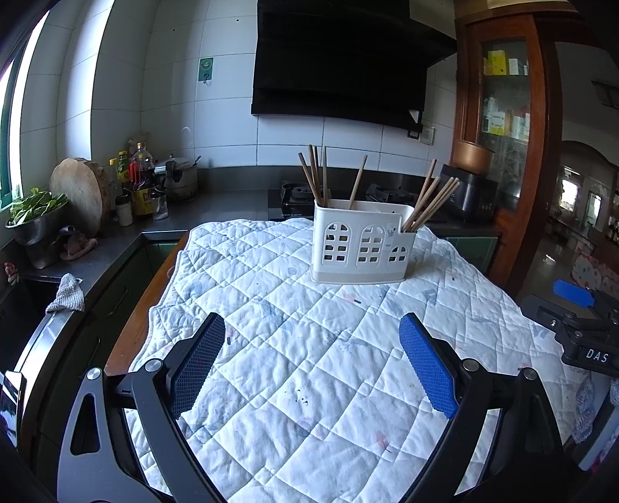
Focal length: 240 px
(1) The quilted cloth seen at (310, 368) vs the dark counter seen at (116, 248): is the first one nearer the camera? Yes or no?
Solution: Yes
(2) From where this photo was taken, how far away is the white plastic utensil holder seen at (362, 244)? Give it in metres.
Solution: Depth: 0.411 m.
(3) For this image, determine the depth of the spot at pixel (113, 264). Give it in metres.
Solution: 0.477 m from the camera.
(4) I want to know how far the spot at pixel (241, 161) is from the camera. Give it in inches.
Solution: 43.8 in.
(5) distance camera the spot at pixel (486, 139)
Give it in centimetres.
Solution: Looks like 100.9 cm.
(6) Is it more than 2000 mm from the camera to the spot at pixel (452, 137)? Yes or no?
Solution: No
